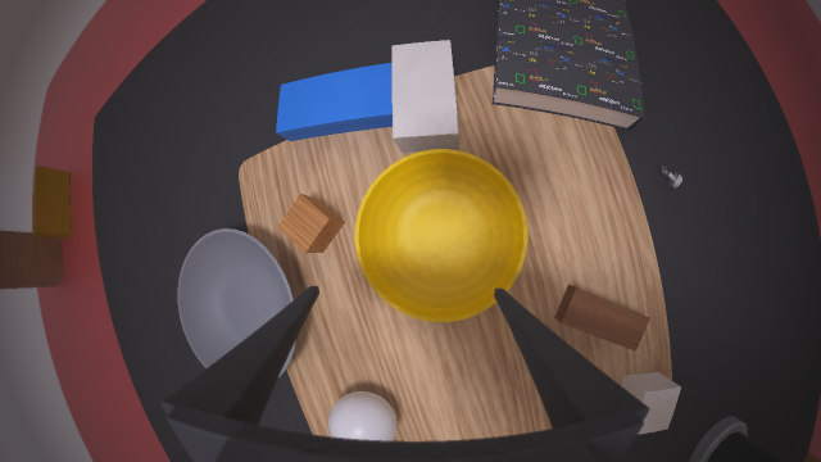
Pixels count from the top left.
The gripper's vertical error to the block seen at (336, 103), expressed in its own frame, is 103 millimetres up.
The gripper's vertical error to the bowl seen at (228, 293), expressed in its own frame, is 70 millimetres down.
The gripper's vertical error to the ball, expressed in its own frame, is 124 millimetres down.
